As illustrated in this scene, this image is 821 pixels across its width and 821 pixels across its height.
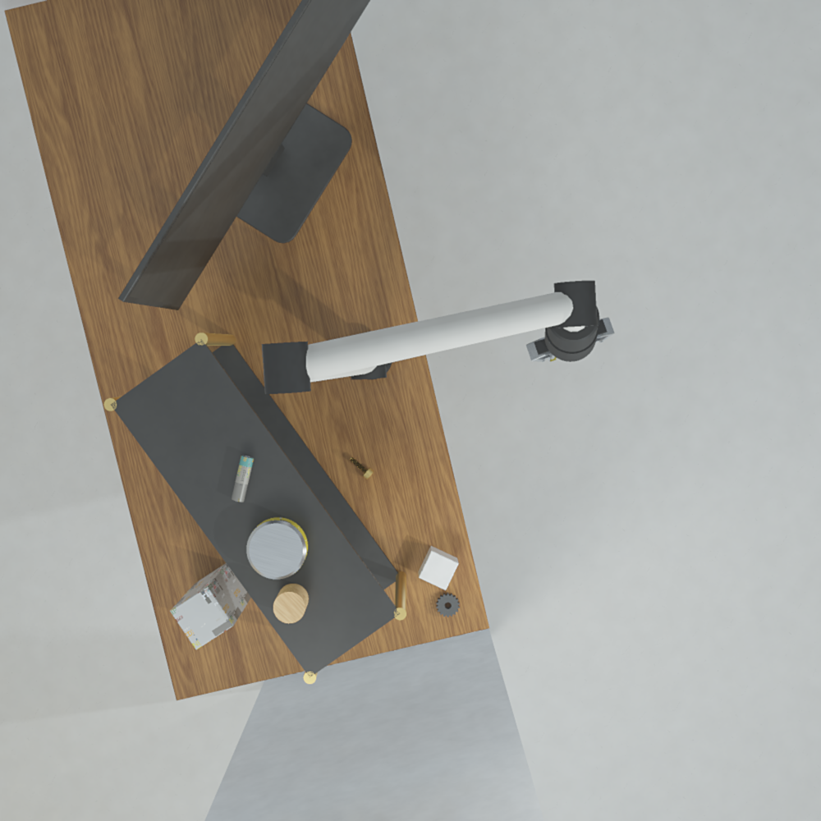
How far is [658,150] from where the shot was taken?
275.6cm

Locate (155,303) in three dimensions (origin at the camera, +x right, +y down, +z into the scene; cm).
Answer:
(-36.3, -15.2, 163.3)

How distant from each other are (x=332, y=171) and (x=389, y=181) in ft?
2.892

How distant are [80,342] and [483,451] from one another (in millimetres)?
1014

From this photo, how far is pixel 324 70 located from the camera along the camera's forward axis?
1.769m

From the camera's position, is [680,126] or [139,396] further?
[680,126]

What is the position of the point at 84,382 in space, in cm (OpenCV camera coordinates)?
(-79.2, -6.7, 278.4)

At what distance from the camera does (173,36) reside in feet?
6.206

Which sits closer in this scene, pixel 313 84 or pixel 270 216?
pixel 313 84

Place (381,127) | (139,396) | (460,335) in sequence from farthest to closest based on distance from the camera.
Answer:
(381,127), (139,396), (460,335)

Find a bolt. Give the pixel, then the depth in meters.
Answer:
(364, 470), 1.920 meters

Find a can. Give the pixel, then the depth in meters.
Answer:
[277,548], 1.631 meters

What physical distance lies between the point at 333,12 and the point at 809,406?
1.697m

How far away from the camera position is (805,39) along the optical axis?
8.997 feet

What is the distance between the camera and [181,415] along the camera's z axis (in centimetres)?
165.5

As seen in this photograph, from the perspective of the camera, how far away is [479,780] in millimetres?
1890

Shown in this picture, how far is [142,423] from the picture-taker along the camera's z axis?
165.6cm

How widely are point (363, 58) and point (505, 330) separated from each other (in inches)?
59.51

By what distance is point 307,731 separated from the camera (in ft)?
7.730
